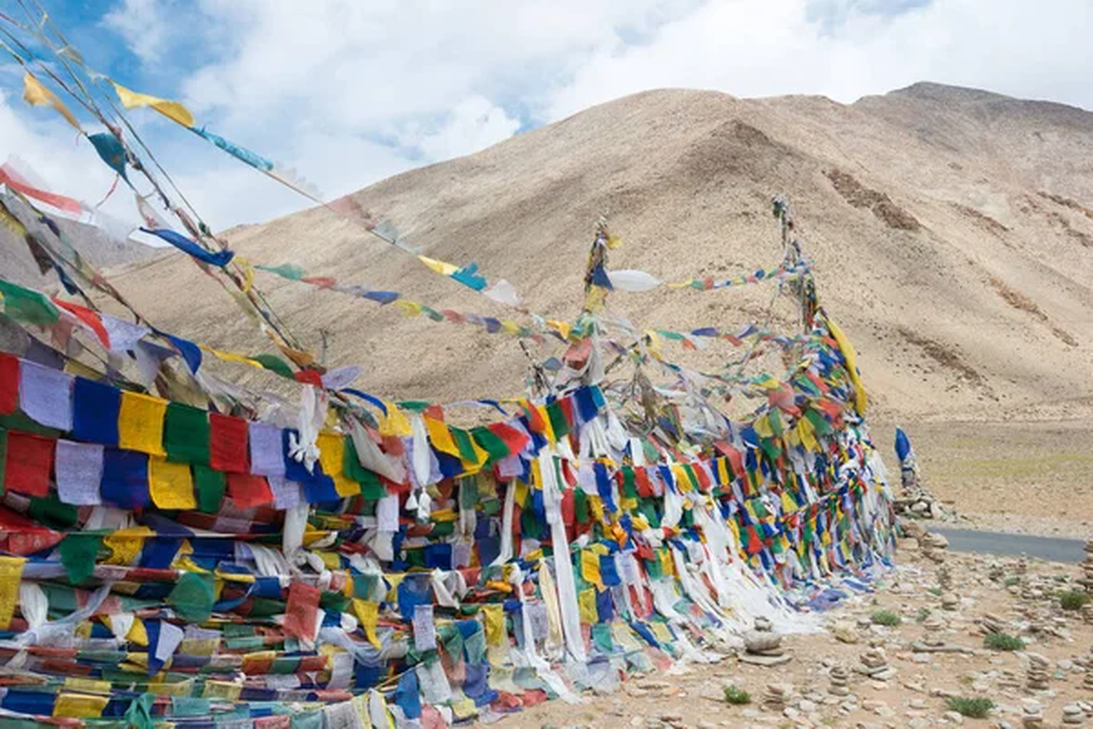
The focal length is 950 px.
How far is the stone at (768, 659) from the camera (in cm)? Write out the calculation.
Edges: (737, 656), (791, 659)
Actual size: about 39.2 cm
Size in pixels = sqrt((791 - 737)^2 + (659 - 656)^2) = 54 px
Depth = focal length * actual size / size in pixels = 950 * 39.2 / 54 = 689.6 cm
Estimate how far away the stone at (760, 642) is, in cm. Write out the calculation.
Edges: (743, 642), (782, 643)
Actual size: about 28.5 cm
Size in pixels = sqrt((782 - 743)^2 + (643 - 642)^2) = 39 px
Depth = focal length * actual size / size in pixels = 950 * 28.5 / 39 = 694.2 cm
